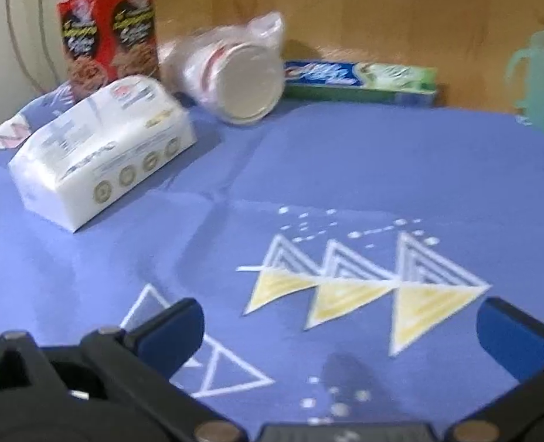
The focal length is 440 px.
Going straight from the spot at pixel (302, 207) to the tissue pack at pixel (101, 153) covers 6.2 inches.
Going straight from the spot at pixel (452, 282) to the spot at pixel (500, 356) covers 4.9 inches.
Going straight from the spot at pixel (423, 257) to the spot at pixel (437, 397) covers 3.8 inches.
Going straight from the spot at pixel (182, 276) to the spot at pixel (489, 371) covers 7.1 inches.
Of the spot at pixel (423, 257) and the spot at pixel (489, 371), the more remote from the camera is the spot at pixel (423, 257).
